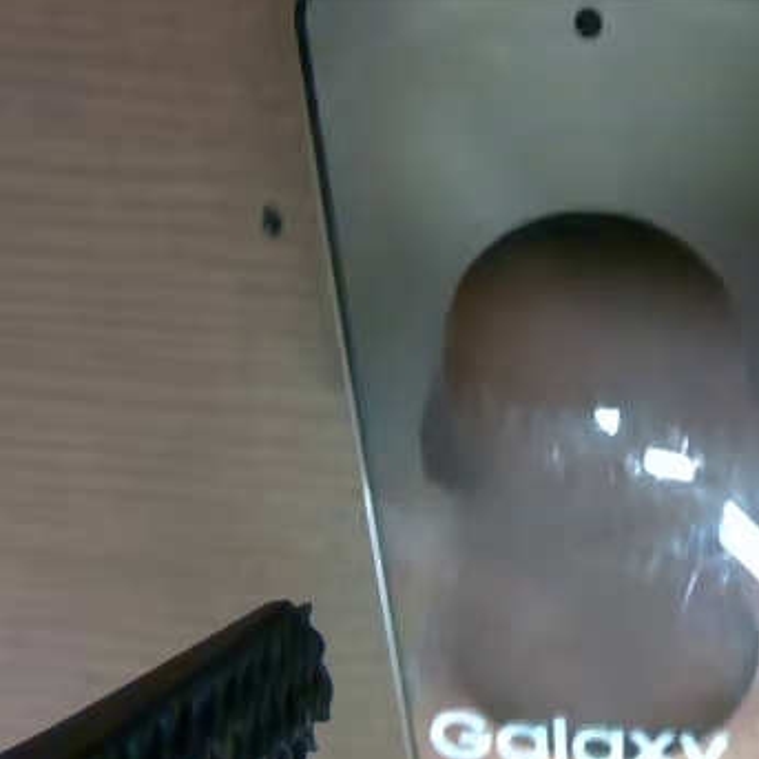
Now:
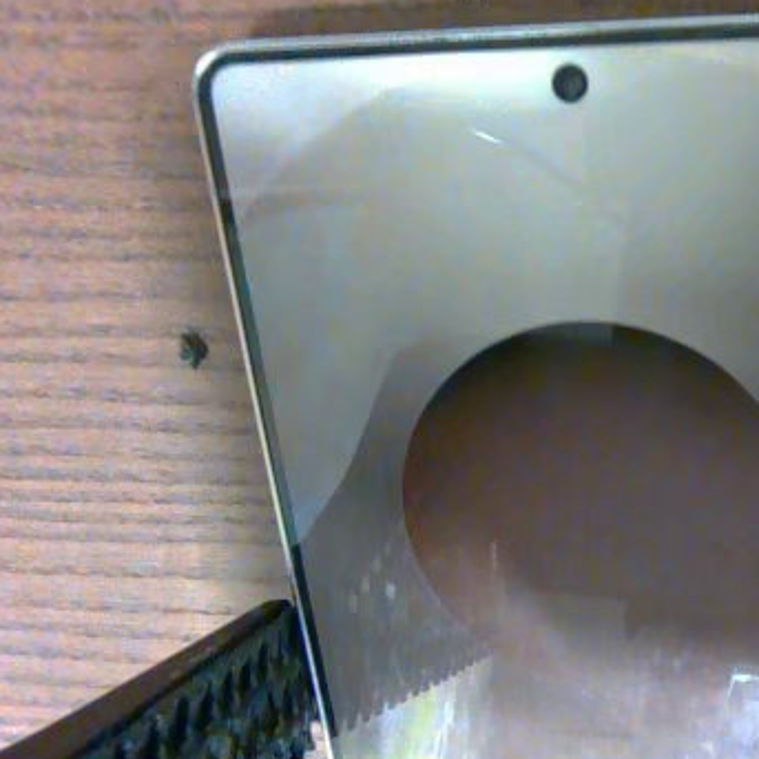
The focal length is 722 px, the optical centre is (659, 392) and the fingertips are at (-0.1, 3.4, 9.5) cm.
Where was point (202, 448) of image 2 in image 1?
[277, 310]
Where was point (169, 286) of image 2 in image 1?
[255, 170]
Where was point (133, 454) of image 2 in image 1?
[219, 314]
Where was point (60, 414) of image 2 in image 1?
[160, 279]
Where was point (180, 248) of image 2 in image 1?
[267, 141]
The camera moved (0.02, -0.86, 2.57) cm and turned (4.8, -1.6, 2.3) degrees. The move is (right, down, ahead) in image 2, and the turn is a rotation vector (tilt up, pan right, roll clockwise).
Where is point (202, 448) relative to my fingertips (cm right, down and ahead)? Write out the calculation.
Same point in image 1: (277, 310)
Lens distortion: small
With the camera's turn undone = (277, 310) rotated by (-4.8, 1.6, -2.3) degrees = (303, 386)
Disparity in x = 303 - 202 = 101 px
Pixels from centre = 303 - 659 = -356 px
Depth = (focal length * move right - pixels from centre * move ahead) / disparity = (722 * 0.02 - (-356) * 2.57) / 101 = (14.44 - (-914.92)) / 101 = 929.36 / 101 = 9.2 cm
Right of the camera = (x - centre x) * depth / focal length = (202 - 659) * 9.2 / 722 = -5.8 cm
Down from the camera = (y - centre y) * depth / focal length = (448 - 392) * 9.2 / 722 = 0.7 cm
From the fingertips = (right, down, depth) - fingertips = (-5.8, 0.7, 9.2) - (-0.1, 3.4, 9.5) = (-5.7, -2.7, -0.3) cm
Would closing now pinch that exact spot? no
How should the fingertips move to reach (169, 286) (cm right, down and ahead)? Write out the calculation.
Same point in image 1: (255, 170)
Lens distortion: small
With the camera's turn undone = (255, 170) rotated by (-4.8, 1.6, -2.3) degrees = (282, 253)
Disparity in x = 282 - 169 = 113 px
Pixels from centre = 282 - 659 = -377 px
Depth = (focal length * move right - pixels from centre * move ahead) / disparity = (722 * 0.02 - (-377) * 2.57) / 113 = (14.44 - (-968.89)) / 113 = 983.33 / 113 = 8.7 cm
Right of the camera = (x - centre x) * depth / focal length = (169 - 659) * 8.7 / 722 = -5.9 cm
Down from the camera = (y - centre y) * depth / focal length = (286 - 392) * 8.7 / 722 = -1.3 cm
From the fingertips = (right, down, depth) - fingertips = (-5.9, -1.3, 8.7) - (-0.1, 3.4, 9.5) = (-5.8, -4.7, -0.8) cm
Would closing now pinch that exact spot? no
